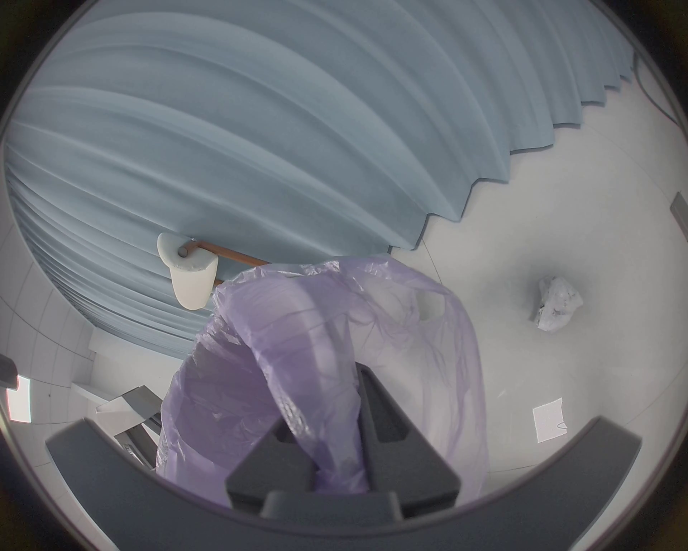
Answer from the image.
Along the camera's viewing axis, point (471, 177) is 20.0 inches out.
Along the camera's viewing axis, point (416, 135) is 14.5 inches out.
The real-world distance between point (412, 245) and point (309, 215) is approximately 15.0 inches.
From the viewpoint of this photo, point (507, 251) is 16.2 inches away.
